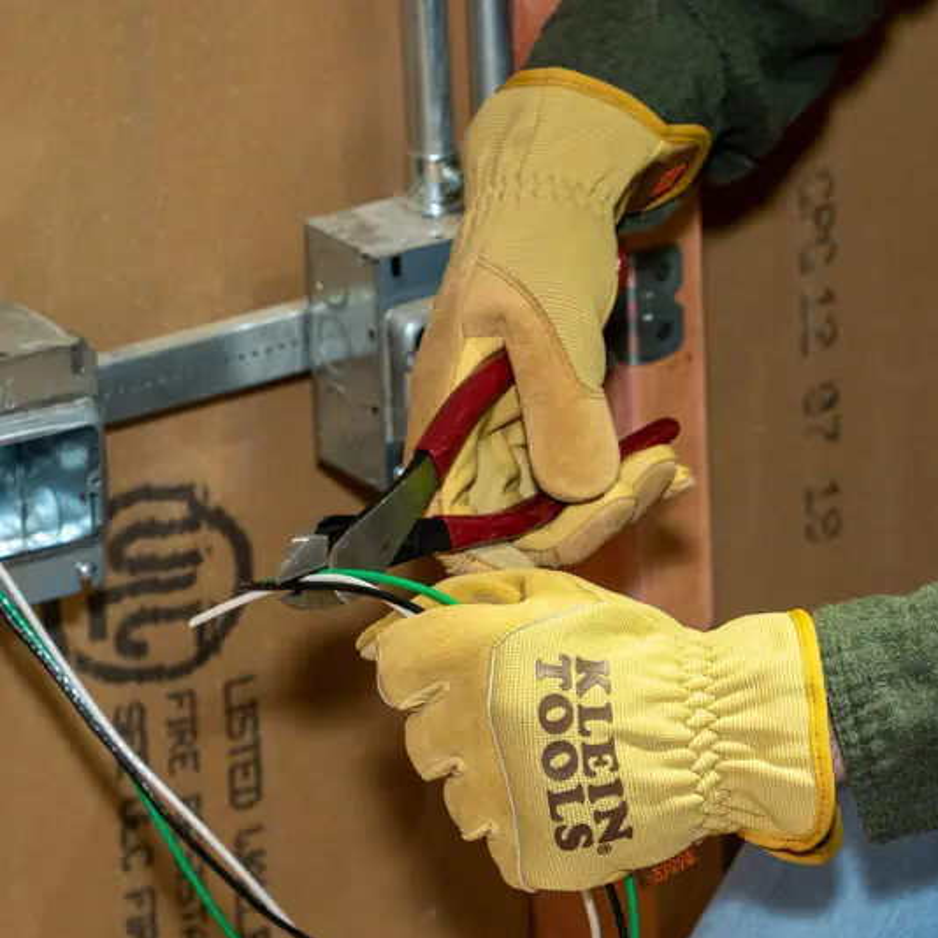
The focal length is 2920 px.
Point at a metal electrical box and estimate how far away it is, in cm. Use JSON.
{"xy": [369, 329], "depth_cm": 132.5}
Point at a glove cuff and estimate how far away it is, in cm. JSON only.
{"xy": [766, 736], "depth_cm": 109.9}
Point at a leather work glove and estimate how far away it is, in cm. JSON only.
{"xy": [548, 306], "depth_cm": 121.3}
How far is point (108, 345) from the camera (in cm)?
129.8
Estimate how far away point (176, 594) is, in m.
1.36
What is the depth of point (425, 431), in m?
1.20
